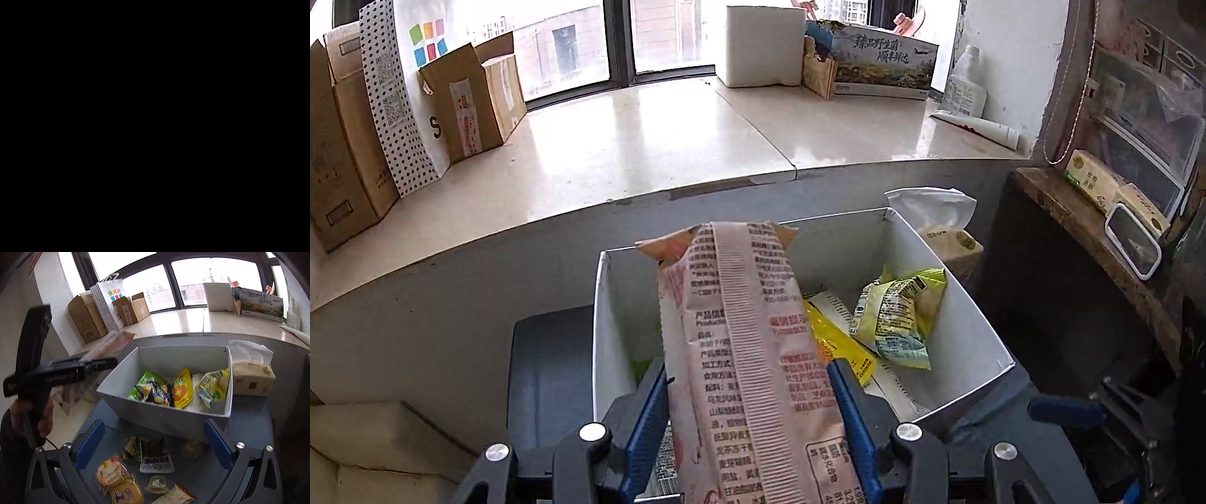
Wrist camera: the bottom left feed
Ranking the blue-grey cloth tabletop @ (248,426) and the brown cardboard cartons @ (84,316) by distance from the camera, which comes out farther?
the brown cardboard cartons

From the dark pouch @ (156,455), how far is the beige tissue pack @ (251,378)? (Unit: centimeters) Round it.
29 centimeters

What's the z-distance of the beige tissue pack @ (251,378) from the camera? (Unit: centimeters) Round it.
22 centimeters

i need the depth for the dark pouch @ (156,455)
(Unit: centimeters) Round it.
23 centimeters

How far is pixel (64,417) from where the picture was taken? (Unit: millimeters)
842 millimeters

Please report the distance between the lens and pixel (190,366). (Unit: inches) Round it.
13 inches

